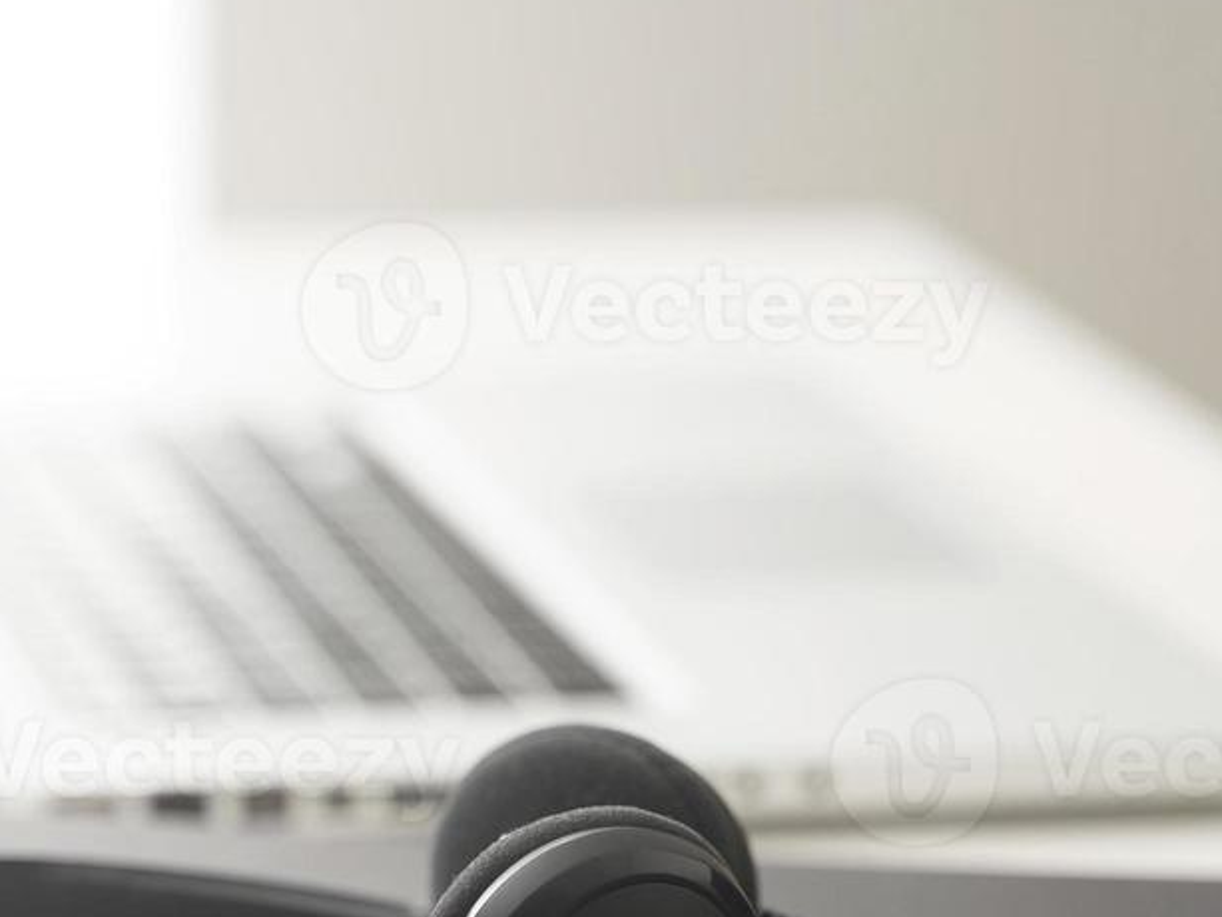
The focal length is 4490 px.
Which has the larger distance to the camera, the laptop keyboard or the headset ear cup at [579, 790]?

the laptop keyboard

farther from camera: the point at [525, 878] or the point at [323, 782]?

the point at [323, 782]

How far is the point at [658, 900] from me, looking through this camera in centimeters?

approximately 59.0cm

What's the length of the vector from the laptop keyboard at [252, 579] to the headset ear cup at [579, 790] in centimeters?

approximately 27.7cm

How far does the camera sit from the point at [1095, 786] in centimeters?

approximately 81.1cm

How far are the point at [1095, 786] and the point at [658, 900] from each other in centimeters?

approximately 23.7cm

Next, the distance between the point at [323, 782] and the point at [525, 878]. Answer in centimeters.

approximately 18.8cm

